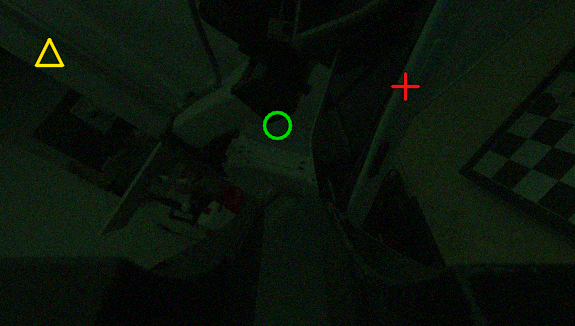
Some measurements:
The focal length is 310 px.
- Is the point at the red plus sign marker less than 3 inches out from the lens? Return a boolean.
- false
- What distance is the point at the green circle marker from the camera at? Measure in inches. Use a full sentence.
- The camera depth at the point at the green circle marker is 30.9 inches.
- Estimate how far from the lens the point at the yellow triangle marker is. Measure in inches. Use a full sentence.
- The point at the yellow triangle marker has a depth from the camera of 32.8 inches.
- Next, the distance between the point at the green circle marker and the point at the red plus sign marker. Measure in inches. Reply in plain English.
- Straight-line distance, the point at the green circle marker to the point at the red plus sign marker: 27.1 inches.
